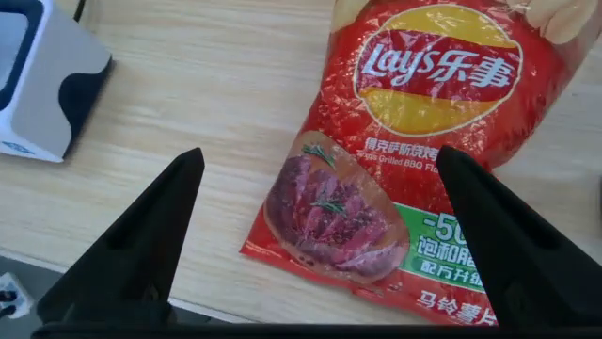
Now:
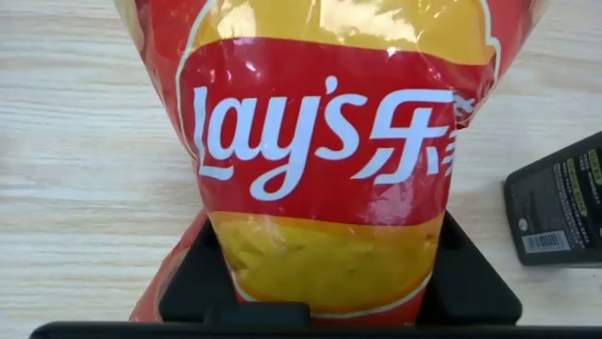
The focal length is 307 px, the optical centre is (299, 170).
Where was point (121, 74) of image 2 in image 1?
[236, 35]
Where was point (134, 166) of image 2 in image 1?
[237, 111]
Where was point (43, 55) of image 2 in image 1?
[178, 15]
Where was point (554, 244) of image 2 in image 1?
out of view
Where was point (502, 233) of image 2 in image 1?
[593, 228]
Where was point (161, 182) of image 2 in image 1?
[257, 127]
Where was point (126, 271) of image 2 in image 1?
[220, 196]
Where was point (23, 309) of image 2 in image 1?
hidden
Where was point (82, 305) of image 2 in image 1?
hidden
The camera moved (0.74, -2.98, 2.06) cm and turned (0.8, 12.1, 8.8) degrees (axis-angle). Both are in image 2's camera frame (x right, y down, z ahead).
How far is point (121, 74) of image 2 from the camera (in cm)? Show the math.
Match in image 1: (236, 35)
Lens distortion: small
Corrected for the turn = (236, 35) rotated by (-0.8, -12.1, -8.8) degrees = (143, 47)
Shift in y = 47 - 74 = -27 px
Pixels from centre = 47 - 170 = -123 px
Depth = (focal length · move down - pixels from centre · move ahead) / shift = (307 · (-2.98) - (-123) · 2.06) / (-27) = (-914.86 - (-253.38)) / (-27) = -661.48 / (-27) = 24.5 cm
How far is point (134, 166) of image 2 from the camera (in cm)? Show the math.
Match in image 1: (237, 111)
Lens distortion: small
Corrected for the turn = (237, 111) rotated by (-0.8, -12.1, -8.8) degrees = (157, 127)
Shift in y = 127 - 166 = -39 px
Pixels from centre = 127 - 170 = -43 px
Depth = (focal length · move down - pixels from centre · move ahead) / shift = (307 · (-2.98) - (-43) · 2.06) / (-39) = (-914.86 - (-88.58)) / (-39) = -826.28 / (-39) = 21.2 cm
